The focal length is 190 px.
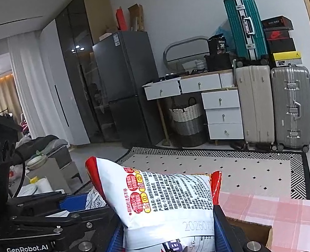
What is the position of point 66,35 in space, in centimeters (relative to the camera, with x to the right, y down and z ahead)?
(-153.7, -164.9, 283.6)

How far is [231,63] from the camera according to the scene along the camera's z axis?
6.222 feet

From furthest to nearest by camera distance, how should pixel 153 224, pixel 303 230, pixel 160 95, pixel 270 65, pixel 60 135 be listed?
pixel 60 135 → pixel 160 95 → pixel 270 65 → pixel 303 230 → pixel 153 224

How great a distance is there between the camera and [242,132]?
1986 mm

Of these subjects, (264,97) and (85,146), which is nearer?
(264,97)

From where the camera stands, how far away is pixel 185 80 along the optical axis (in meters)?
2.152

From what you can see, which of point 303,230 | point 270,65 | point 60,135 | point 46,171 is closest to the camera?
point 303,230

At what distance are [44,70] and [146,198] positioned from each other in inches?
164.37

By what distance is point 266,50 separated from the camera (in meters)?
1.607

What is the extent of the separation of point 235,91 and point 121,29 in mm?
1802

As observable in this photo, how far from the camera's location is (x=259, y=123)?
5.977 ft

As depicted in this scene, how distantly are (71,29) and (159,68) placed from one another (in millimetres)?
1670

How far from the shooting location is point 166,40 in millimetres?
2556

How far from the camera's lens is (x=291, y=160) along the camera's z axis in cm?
151.3

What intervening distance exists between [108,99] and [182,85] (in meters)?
1.181

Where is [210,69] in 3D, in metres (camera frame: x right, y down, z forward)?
(0.605, -0.661, 2.044)

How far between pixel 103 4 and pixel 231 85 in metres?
2.384

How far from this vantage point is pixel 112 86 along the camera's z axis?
2.663m

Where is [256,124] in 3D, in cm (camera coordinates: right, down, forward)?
(107.0, -4.9, 184.7)

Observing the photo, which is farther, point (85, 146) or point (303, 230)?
point (85, 146)

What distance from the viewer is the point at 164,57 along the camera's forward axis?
263.8 centimetres

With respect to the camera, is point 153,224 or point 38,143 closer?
point 153,224

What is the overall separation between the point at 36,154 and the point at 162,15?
2375 millimetres
